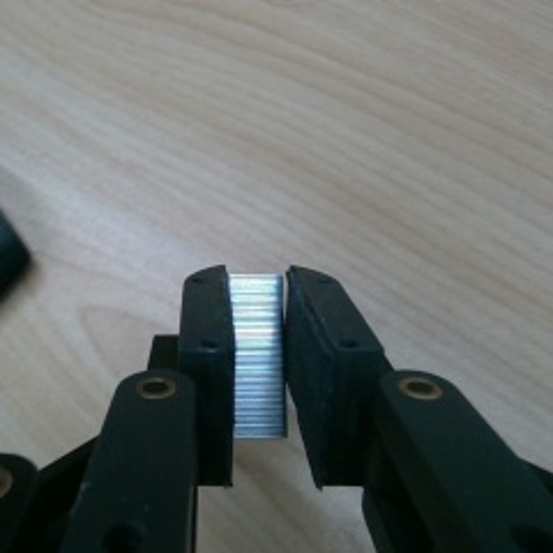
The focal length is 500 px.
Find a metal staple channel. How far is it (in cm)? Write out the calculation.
Pixel: (256, 289)
Endpoints: (255, 274), (258, 436)
Size in the image = sqrt((258 - 255)^2 + (436 - 274)^2) = 162 px
Physical size ≈ 3.3 cm
Distance = focal length * physical size / size in the image = 500 * 3.3 / 162 = 10.2 cm
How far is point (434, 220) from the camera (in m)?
0.15
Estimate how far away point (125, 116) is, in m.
0.17
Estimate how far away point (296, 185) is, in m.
0.16
